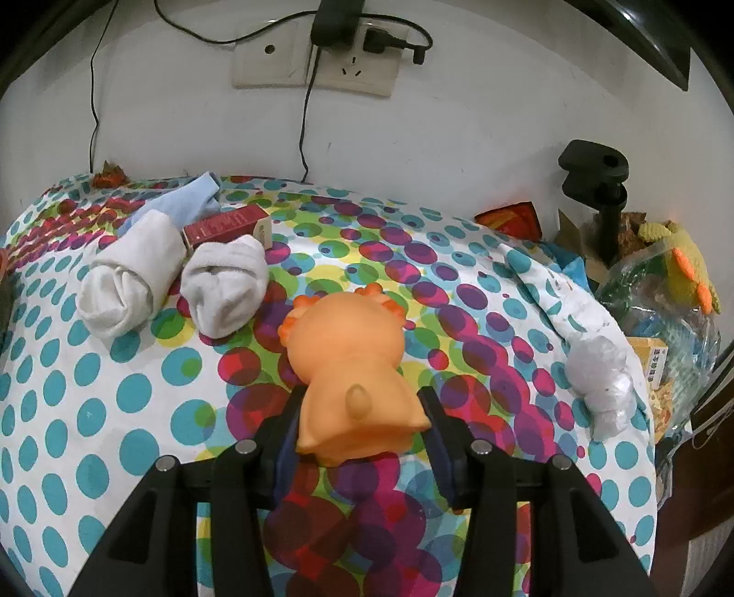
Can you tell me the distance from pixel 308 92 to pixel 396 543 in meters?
0.35

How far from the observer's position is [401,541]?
93 mm

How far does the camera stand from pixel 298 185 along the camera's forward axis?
0.928ft

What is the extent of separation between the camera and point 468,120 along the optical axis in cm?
22.4

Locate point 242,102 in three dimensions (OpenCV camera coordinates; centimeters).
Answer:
(-13.0, -23.4, 22.0)

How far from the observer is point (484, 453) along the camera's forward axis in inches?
2.80

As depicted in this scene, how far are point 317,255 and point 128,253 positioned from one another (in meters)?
0.14

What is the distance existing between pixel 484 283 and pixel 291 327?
0.567 ft

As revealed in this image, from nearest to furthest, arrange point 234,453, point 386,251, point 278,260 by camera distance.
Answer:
1. point 234,453
2. point 278,260
3. point 386,251

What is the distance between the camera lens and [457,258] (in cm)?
24.5

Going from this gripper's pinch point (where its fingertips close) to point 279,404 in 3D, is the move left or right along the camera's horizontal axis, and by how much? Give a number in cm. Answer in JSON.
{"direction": "left", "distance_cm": 4.1}

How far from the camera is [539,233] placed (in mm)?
302

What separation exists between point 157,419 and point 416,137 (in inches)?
12.58

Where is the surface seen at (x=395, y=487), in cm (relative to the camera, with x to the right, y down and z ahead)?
(1.5, 7.7, 11.1)

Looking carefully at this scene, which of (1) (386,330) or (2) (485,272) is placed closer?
(1) (386,330)

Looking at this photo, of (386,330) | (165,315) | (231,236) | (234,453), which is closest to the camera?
(234,453)

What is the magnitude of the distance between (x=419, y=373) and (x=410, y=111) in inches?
9.86

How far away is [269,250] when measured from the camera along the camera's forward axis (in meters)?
0.20

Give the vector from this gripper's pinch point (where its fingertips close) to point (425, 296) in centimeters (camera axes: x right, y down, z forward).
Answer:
(4.5, -5.2, 7.1)

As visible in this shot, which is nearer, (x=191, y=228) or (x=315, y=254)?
(x=191, y=228)

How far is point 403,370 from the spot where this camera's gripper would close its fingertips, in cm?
3.5

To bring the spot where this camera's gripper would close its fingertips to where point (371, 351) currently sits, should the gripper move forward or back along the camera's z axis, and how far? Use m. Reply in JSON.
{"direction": "back", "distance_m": 0.021}

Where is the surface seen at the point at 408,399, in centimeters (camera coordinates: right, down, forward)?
(1.7, 2.9, 9.7)

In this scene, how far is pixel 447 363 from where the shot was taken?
0.16m

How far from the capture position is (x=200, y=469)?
6.8cm

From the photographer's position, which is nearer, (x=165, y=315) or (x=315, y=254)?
(x=165, y=315)

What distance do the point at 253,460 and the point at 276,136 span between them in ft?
1.01
